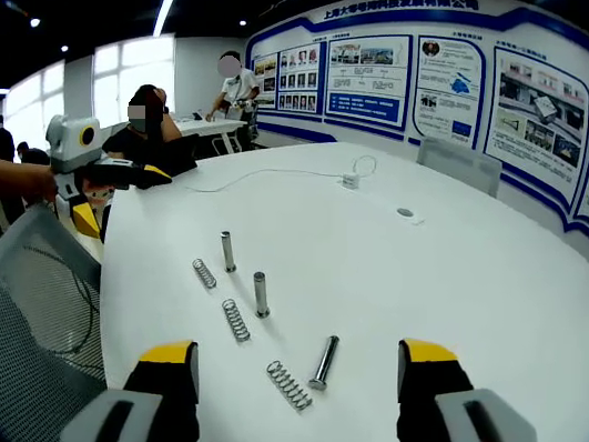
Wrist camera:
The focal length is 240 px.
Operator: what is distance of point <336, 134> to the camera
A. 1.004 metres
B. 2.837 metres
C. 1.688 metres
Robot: B.
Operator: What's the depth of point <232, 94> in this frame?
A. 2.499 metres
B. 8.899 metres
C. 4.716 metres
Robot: A.
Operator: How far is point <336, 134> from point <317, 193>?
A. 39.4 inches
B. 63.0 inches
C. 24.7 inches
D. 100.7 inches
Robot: D.
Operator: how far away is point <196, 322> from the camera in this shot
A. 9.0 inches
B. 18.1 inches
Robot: A.
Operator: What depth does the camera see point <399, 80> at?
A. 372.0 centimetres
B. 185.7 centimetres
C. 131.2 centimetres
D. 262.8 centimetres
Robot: B.
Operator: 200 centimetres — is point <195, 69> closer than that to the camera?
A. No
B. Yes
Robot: A.
